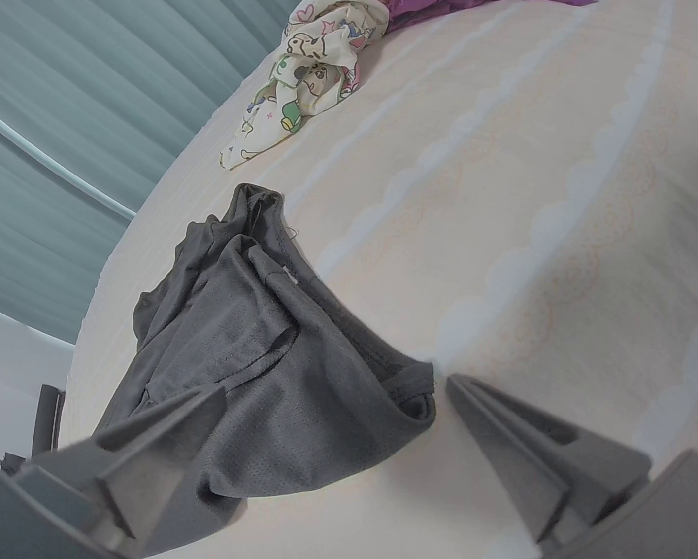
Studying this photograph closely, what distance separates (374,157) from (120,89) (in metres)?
1.60

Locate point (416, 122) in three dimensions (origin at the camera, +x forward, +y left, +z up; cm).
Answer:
(15.5, -4.8, 10.6)

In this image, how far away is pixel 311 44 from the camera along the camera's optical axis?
7.16 inches

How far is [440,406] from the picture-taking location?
0.09 metres

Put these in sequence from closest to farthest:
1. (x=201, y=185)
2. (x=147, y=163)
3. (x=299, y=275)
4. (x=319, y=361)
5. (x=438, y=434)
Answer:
(x=438, y=434)
(x=319, y=361)
(x=299, y=275)
(x=201, y=185)
(x=147, y=163)

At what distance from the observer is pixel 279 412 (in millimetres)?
115

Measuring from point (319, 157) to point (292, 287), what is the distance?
12.6 centimetres

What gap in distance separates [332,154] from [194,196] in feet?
1.06

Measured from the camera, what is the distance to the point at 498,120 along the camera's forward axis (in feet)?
0.39

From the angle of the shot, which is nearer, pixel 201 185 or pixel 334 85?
pixel 334 85

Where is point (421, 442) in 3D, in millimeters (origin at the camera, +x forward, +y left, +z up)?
(84, -27, -60)

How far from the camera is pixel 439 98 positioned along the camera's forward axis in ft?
0.50

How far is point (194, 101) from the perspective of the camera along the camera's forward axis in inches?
40.74

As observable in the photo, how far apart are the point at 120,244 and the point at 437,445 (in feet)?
4.49

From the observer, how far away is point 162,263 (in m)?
0.33

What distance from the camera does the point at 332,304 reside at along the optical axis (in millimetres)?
131

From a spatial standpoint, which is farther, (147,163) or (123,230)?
(123,230)

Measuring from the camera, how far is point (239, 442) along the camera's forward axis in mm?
114

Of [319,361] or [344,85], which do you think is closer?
[319,361]

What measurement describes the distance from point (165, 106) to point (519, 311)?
1.64 m

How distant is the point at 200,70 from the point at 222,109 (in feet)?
1.79

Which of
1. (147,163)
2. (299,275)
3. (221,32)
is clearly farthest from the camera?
(147,163)

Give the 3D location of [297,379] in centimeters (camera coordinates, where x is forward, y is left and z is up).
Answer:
(11.9, 2.4, -4.9)
